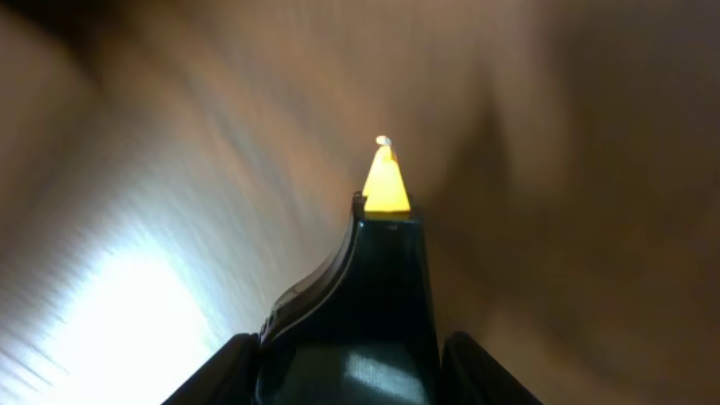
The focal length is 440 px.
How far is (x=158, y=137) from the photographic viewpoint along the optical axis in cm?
13.6

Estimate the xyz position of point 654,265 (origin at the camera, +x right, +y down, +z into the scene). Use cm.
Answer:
(9.9, 2.1, 14.6)

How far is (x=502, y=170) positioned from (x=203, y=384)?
0.358ft

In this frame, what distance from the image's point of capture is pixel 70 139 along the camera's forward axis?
135mm

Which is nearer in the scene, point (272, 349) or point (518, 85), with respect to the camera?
point (272, 349)

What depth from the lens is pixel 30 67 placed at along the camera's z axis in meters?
0.13

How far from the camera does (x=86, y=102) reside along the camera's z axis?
0.14m

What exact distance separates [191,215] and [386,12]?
89 mm

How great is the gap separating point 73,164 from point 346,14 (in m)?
0.10

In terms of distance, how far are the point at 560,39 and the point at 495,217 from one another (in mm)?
61

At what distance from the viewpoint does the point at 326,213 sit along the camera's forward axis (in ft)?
0.46

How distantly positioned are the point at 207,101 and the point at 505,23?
0.10 m

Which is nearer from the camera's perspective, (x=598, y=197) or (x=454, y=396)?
(x=454, y=396)

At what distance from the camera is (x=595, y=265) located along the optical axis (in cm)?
14.5

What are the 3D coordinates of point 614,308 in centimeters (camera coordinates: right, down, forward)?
(8.5, 3.6, 14.6)

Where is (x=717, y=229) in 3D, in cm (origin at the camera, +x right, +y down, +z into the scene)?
(12.1, 0.9, 14.6)

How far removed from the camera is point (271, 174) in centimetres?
13.8

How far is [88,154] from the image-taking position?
0.14m

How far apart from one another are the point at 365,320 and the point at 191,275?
0.08 m

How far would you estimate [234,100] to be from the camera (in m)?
0.14
